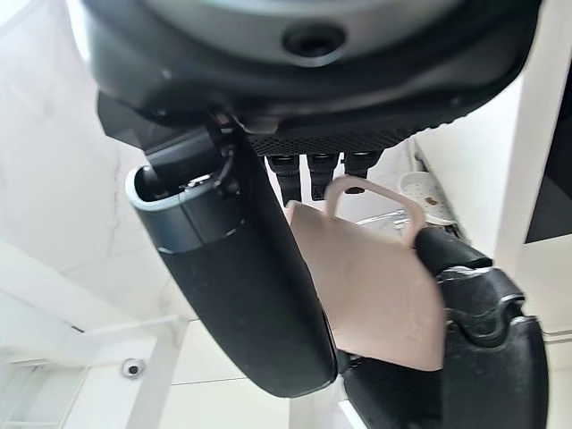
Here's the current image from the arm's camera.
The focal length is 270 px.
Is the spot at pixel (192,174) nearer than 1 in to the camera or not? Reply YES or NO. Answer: NO.
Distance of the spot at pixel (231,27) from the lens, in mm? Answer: 41 mm.
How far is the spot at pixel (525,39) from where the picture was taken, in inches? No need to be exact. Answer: 2 in.
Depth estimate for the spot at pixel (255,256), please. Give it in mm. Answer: 68 mm.
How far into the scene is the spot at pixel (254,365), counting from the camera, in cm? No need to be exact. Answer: 8 cm.
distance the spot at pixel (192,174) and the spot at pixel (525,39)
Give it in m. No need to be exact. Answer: 0.07 m.
